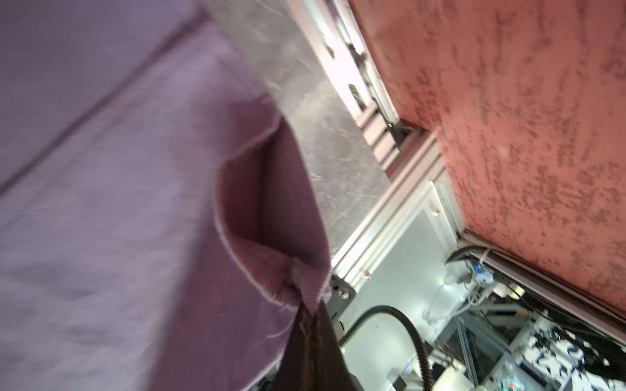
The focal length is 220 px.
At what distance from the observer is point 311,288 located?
0.095 m

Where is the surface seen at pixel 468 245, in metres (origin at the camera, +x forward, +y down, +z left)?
(0.437, 0.104, -0.315)

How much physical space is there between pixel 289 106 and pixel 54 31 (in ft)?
0.431

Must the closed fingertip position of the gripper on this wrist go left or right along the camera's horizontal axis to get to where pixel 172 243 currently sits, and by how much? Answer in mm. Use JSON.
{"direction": "left", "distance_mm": 107}

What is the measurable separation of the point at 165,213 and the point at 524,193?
0.367m

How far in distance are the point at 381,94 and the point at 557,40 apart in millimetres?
166

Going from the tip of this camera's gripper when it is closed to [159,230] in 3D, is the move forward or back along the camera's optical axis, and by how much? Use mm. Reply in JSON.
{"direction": "forward", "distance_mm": 72}

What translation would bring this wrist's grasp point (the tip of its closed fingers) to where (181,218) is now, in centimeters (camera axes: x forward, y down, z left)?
(7.6, -2.9, 9.8)

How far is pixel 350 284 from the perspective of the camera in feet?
1.025

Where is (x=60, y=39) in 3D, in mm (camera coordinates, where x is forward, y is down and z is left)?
(110, -71, 125)

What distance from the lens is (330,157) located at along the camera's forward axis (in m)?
0.220

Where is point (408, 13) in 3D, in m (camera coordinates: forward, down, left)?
(0.188, -0.141, -0.085)

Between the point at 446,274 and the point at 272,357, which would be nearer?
the point at 272,357

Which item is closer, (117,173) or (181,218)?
(117,173)

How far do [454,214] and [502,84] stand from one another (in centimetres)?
27.2

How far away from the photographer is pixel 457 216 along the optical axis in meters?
0.406

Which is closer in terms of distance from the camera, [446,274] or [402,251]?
[402,251]

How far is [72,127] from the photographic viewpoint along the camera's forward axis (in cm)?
12.3

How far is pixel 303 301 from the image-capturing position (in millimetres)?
89

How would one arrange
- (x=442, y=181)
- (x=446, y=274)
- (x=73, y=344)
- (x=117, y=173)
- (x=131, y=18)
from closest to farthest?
1. (x=131, y=18)
2. (x=117, y=173)
3. (x=73, y=344)
4. (x=442, y=181)
5. (x=446, y=274)

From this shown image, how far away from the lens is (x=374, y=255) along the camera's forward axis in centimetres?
31.8

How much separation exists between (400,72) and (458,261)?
15.55 inches

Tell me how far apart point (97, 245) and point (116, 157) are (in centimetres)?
6.0

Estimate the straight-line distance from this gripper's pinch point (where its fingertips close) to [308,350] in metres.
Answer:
0.026

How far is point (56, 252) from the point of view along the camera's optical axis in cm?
14.0

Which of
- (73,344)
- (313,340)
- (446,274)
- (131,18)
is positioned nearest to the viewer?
(313,340)

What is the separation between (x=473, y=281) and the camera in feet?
1.815
